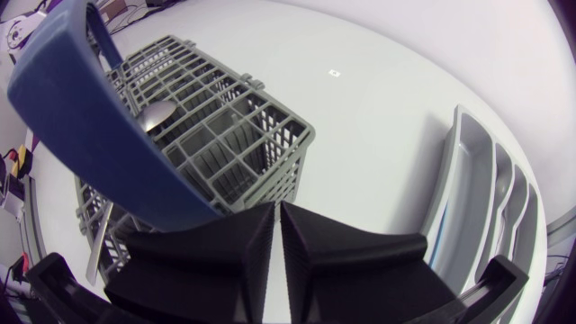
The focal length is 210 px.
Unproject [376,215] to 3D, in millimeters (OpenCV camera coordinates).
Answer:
(107, 70, 200)

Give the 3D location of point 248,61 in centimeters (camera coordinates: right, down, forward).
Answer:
(-5.6, -16.4, 34.5)

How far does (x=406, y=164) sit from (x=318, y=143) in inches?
4.84

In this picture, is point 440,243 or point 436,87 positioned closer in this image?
point 440,243

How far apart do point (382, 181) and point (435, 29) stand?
43.4cm

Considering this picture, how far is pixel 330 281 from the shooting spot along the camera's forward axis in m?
0.04

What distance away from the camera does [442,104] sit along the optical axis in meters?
0.29

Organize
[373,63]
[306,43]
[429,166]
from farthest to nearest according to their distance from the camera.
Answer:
[306,43], [373,63], [429,166]

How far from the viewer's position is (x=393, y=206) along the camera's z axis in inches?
8.03

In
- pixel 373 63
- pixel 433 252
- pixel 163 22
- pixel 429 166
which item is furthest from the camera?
pixel 163 22

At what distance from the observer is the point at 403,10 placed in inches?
13.57

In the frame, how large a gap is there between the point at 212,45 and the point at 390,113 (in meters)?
0.38

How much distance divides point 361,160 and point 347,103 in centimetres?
9.8

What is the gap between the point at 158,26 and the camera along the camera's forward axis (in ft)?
1.68

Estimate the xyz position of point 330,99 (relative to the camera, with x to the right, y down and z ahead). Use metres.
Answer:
(0.076, -0.078, 0.290)

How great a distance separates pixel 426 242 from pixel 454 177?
0.916ft

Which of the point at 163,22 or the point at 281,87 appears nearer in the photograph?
the point at 281,87

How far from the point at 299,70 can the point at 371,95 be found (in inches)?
5.01

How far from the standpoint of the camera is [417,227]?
18.8cm

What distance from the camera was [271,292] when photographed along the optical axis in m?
0.16

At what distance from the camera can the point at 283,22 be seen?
0.45m

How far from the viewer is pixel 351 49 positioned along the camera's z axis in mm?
371

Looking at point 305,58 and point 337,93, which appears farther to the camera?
point 305,58
